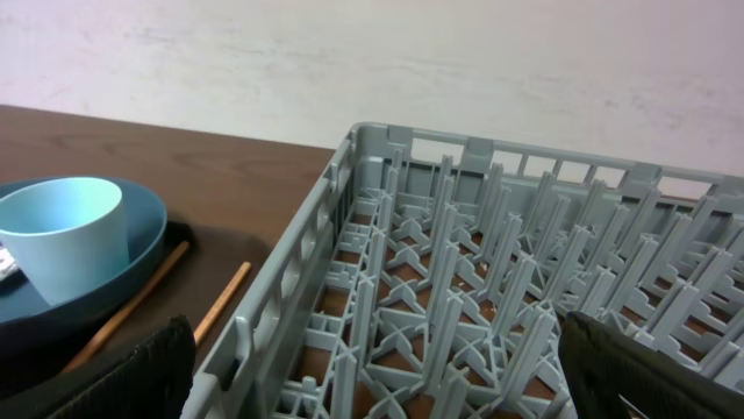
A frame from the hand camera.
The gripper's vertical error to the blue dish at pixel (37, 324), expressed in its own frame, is 9 cm down.
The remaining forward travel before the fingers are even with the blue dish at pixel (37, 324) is 11 cm.
